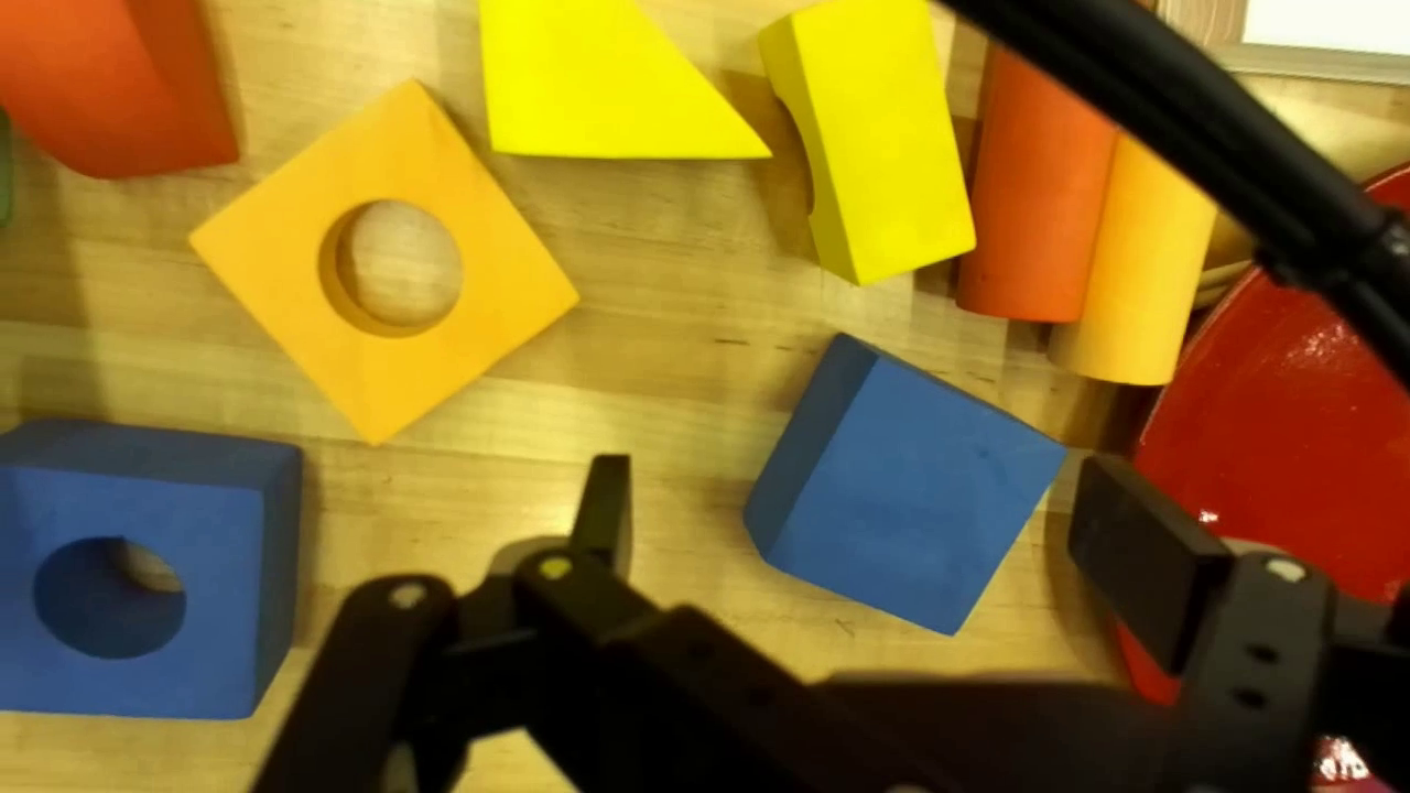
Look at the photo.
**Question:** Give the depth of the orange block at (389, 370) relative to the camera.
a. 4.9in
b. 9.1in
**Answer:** b

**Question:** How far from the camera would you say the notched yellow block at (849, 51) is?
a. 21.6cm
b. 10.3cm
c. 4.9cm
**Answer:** a

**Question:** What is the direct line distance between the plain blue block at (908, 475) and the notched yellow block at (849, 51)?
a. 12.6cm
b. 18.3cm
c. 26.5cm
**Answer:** a

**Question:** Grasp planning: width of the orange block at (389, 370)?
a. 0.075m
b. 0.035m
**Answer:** a

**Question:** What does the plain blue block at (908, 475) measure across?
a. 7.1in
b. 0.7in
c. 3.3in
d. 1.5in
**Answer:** c

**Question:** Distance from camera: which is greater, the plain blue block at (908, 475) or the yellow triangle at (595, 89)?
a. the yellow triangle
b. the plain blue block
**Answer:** b

